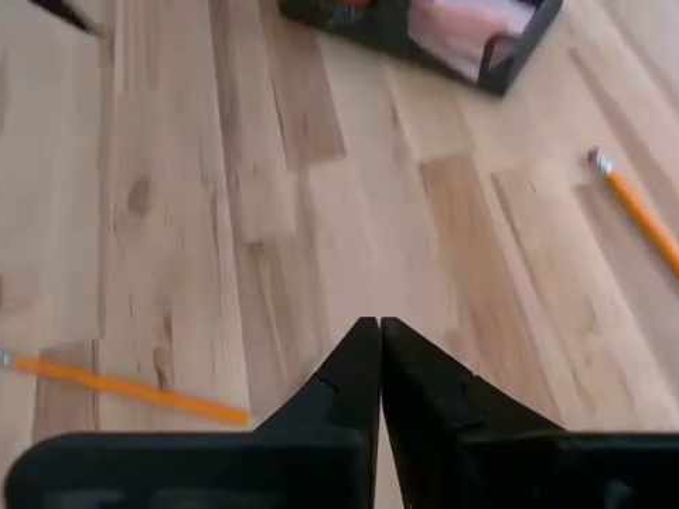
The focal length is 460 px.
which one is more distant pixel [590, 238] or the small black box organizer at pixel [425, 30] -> the small black box organizer at pixel [425, 30]
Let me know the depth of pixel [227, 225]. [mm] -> 311 mm
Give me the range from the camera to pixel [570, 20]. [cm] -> 35.1 cm
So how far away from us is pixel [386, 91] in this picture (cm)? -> 34.2 cm
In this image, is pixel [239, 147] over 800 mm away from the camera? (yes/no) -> no
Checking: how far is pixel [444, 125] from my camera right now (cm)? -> 32.4 cm
